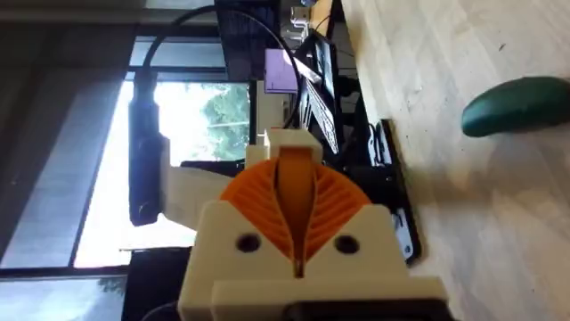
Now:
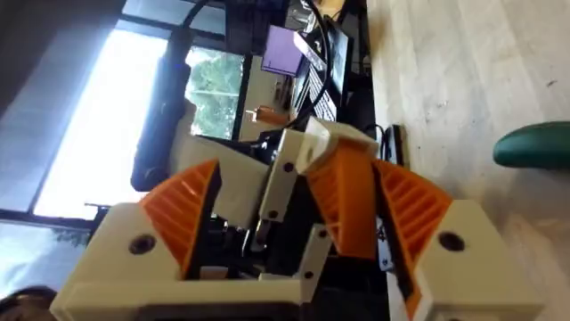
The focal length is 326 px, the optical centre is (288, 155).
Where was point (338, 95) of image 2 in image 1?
[332, 102]
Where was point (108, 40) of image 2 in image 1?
[120, 92]
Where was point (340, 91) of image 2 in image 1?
[333, 98]
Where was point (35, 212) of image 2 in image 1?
[76, 265]
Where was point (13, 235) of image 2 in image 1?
[59, 291]
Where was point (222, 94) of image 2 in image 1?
[237, 123]
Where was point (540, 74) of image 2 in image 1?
[491, 41]
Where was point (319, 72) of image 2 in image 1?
[314, 84]
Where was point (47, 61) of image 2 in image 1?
[69, 122]
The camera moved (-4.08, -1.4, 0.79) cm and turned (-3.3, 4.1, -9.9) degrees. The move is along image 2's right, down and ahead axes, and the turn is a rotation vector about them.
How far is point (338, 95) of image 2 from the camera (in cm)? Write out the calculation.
In image 1: (332, 102)
Lens distortion: small
Without the rotation = (332, 102) rotated by (3.3, -4.1, 9.9) degrees = (319, 90)
Shift in x = 319 - 338 = -19 px
Pixels from centre = 319 - 288 = 31 px
Depth = (focal length × move right - pixels from centre × move ahead) / shift = (326 × (-4.08) - 31 × 0.79) / (-19) = (-1330.08 - 24.49) / (-19) = -1354.57 / (-19) = 71.3 cm
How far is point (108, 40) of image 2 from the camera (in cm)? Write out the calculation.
In image 1: (120, 92)
Lens distortion: small
Without the rotation = (120, 92) rotated by (3.3, -4.1, 9.9) degrees = (102, 38)
Shift in x = 102 - 108 = -6 px, too small to triangulate
Estimated depth ≈ 240.8 cm
